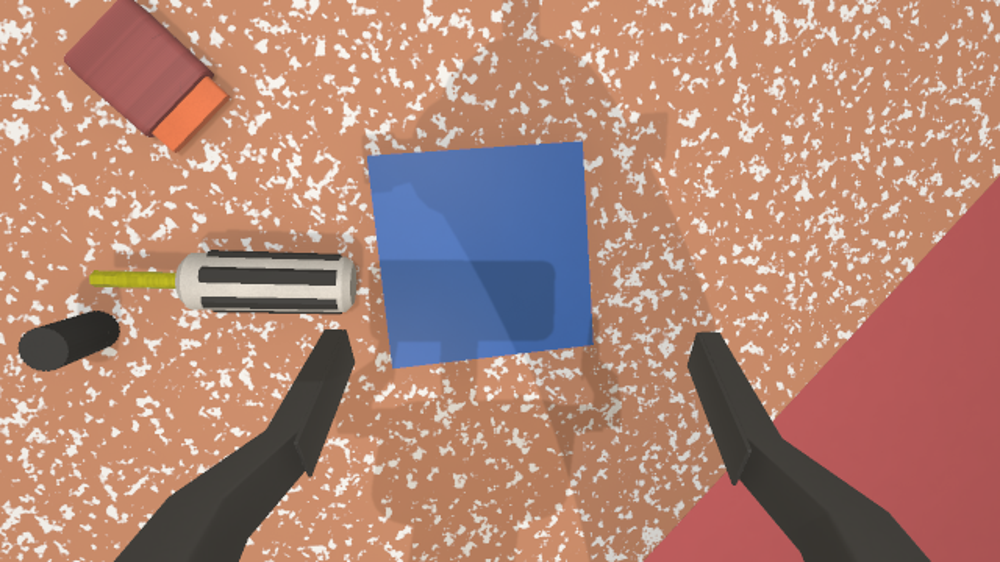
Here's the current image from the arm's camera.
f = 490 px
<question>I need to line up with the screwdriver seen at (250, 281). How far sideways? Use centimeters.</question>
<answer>10.4 to the left</answer>
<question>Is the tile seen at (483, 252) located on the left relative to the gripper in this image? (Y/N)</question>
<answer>Y.</answer>
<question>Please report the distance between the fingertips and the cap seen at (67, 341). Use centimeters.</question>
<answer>17.6</answer>
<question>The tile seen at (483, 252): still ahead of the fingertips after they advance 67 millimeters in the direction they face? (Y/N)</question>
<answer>Y.</answer>
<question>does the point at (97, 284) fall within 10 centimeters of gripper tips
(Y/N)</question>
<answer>N.</answer>
